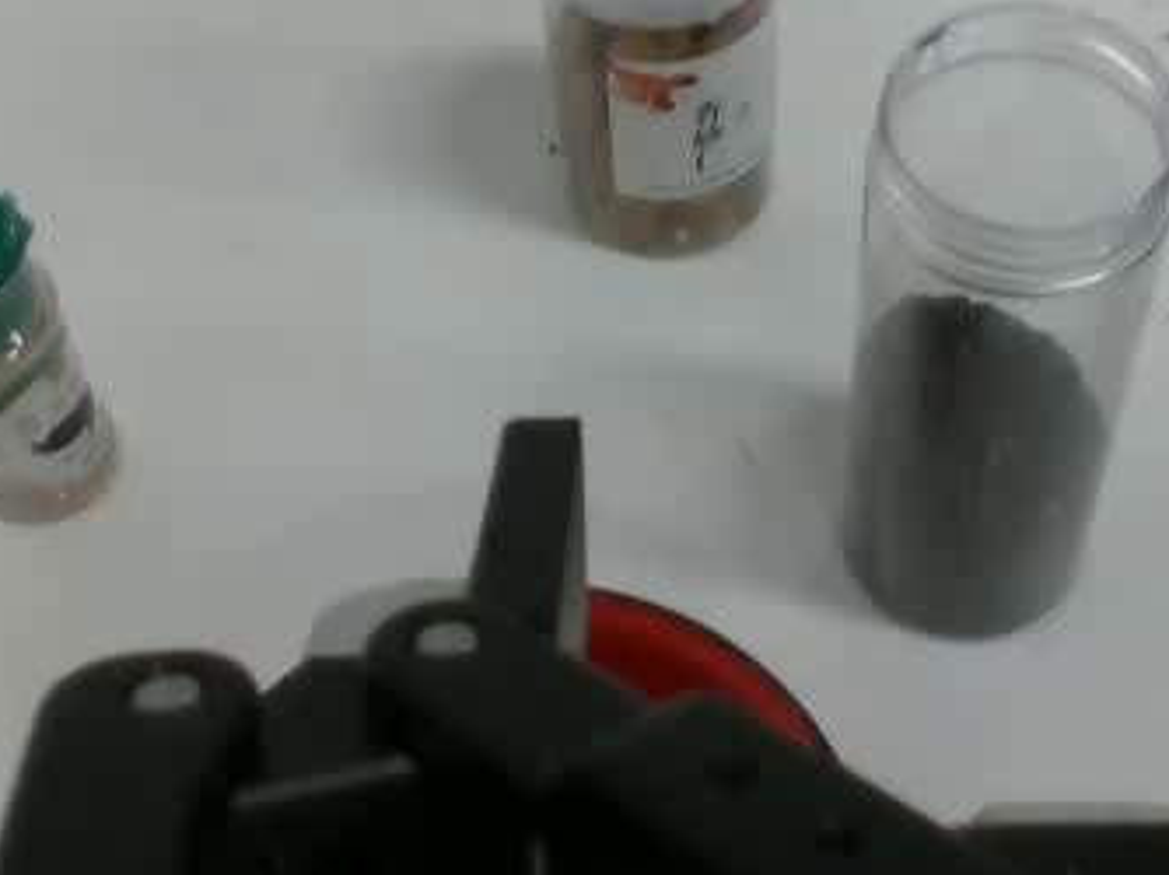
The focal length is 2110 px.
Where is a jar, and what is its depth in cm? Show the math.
Location: (1027, 145)
Edge pixels: (864, 289), (1137, 349)
Size in pixels = sqrt((1137 - 864)**2 + (349 - 289)**2) = 280 px
Actual size ~ 6.1 cm
Distance = focal length * actual size / size in pixels = 2110 * 6.1 / 280 = 46.0 cm
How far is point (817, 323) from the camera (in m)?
0.60
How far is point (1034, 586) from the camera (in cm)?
53.0
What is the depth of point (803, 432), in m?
0.58
